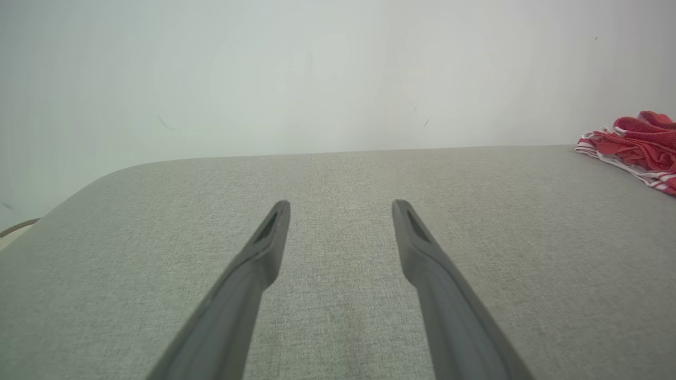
(1) Give an estimate of the distance between the point at x=291, y=282 and the point at x=169, y=211. [millimetres] Format: JSON
Solution: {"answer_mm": 167}
(2) Depth-wise, the point at x=510, y=162 or the point at x=403, y=327: which comes first? Format: JSON
Solution: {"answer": "point at x=403, y=327"}
(3) Looking at this photo, what's the depth of the point at x=266, y=195? [millimetres] Format: JSON
Solution: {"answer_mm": 287}
(4) Not the pixel distance, the real one: how far is the point at x=403, y=327 from the point at x=266, y=195? [millimetres] Format: JSON
Solution: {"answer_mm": 194}
(5) Guess how far the point at x=169, y=211 is from the lens. [millimetres] Format: JSON
Solution: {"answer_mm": 265}
(6) Along the viewing direction, how far away is the point at x=80, y=98? [millimetres] Format: JSON
Solution: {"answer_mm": 460}
(7) Distance of the point at x=291, y=282 from the lens? [millimetres] Format: JSON
Solution: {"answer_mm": 191}
(8) Depth reading at the point at x=140, y=49? [millimetres] Format: JSON
Solution: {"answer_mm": 439}
